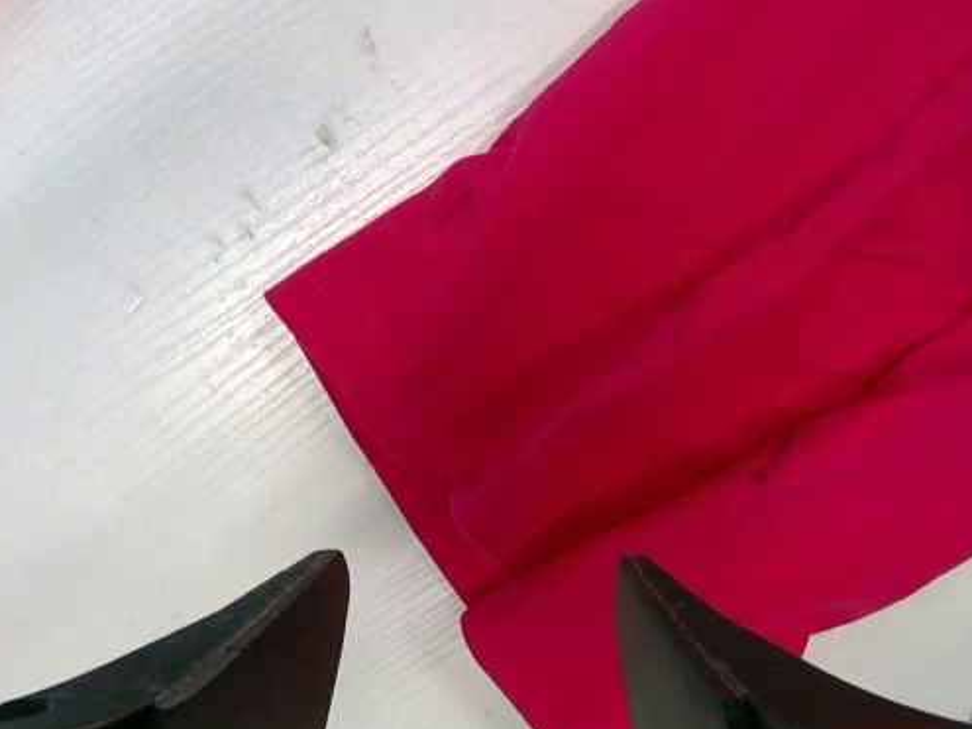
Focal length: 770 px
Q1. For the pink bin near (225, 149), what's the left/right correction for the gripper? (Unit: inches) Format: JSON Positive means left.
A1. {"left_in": null}

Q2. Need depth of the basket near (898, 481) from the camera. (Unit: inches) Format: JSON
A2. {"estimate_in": null}

Q3. fingertips to the pink shirt near (772, 293) under 10 inches? Format: JSON
A3. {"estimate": true}

